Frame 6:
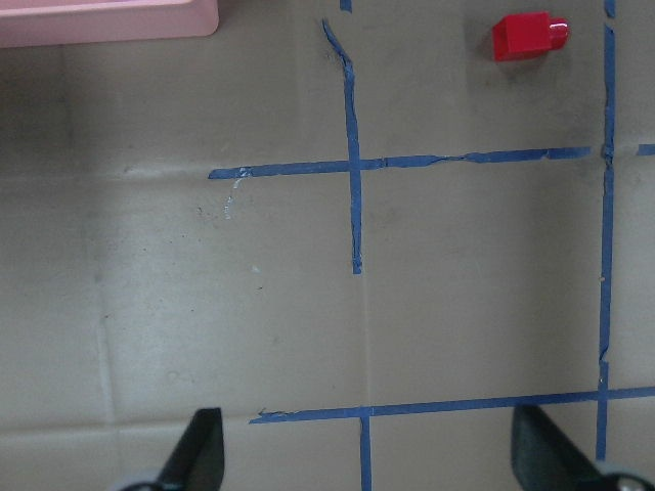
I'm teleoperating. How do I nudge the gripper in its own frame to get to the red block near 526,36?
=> 14.8 centimeters to the right, 20.7 centimeters up, 25.5 centimeters forward
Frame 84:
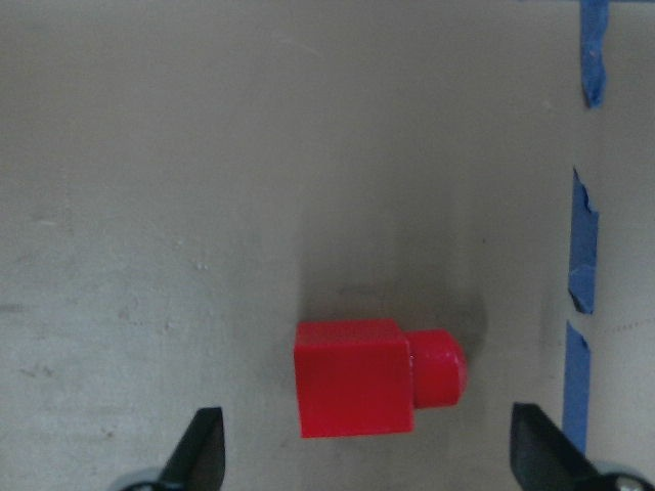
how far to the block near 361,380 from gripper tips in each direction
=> 0.2 centimeters to the left, 1.7 centimeters up, 1.0 centimeters back
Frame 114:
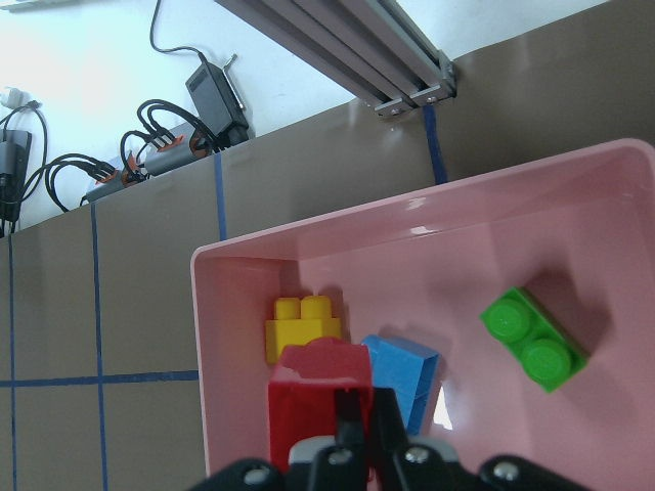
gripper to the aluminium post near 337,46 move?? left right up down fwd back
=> 0.8 centimeters to the left, 16.8 centimeters up, 15.4 centimeters forward
